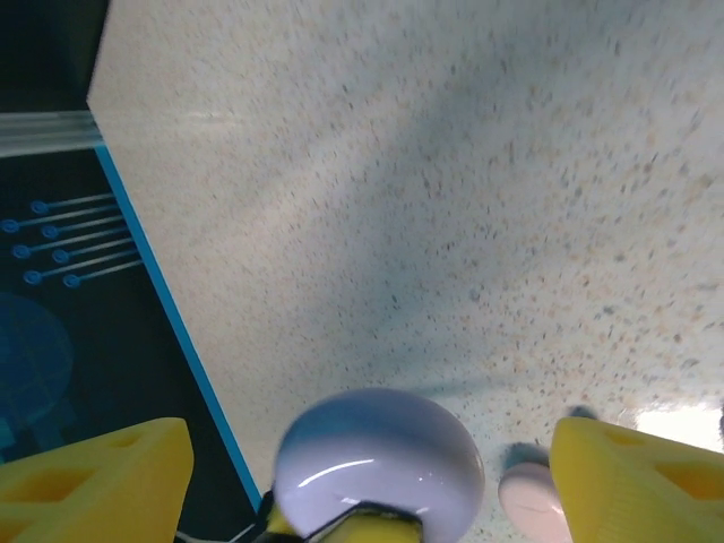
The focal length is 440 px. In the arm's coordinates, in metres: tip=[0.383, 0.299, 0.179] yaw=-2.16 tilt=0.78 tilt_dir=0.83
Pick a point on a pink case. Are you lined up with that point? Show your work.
Pink case: pixel (531, 498)
Where the gripper would land if lowered straight down: (370, 440)
Gap right in the picture: about -0.016 m (measured parallel to the ground, though from here the point appears right of the landing spot)
Gap up in the picture: about -0.143 m
Picture right, in the arm's axes = (cos(yaw), sin(yaw)) = (cos(-2.16), sin(-2.16)) = (-0.556, -0.831)
Picture up, in the arm's axes = (-sin(yaw), cos(yaw)) = (0.831, -0.556)
Move = gap right * picture right + gap up * picture up = -0.016 * (-0.556, -0.831) + (-0.143) * (0.831, -0.556) = (-0.110, 0.093) m
Target = tip + move = (0.383, 0.299) + (-0.110, 0.093) = (0.273, 0.392) m
Length of the move = sqrt((-0.110)^2 + 0.093^2) = 0.144 m
Lined up (within 0.02 m)? 0.144 >= 0.02, so no
